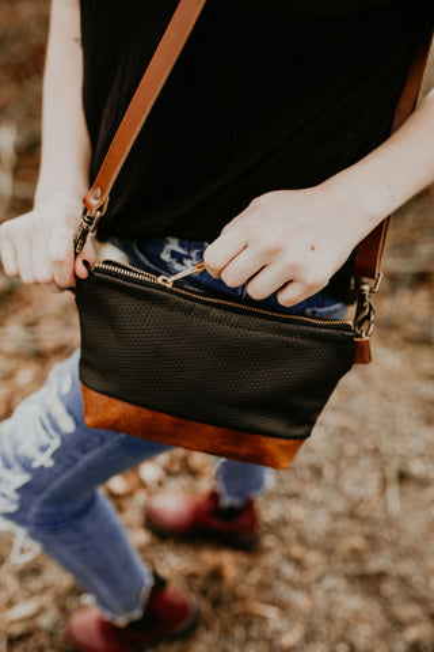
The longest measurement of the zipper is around 233 mm.
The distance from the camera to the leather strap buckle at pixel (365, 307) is 651 mm.
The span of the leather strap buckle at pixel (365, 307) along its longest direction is 66 mm.
